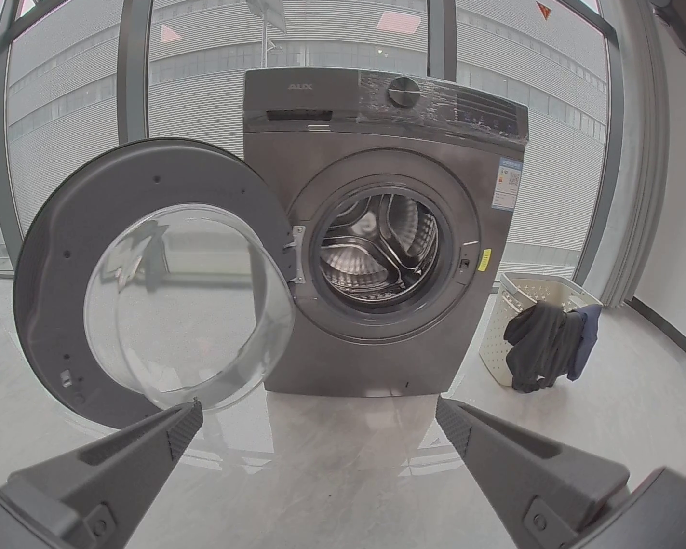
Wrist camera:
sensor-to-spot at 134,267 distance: 23.8 cm.
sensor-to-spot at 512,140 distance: 43.2 cm.
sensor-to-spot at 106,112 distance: 83.0 cm.
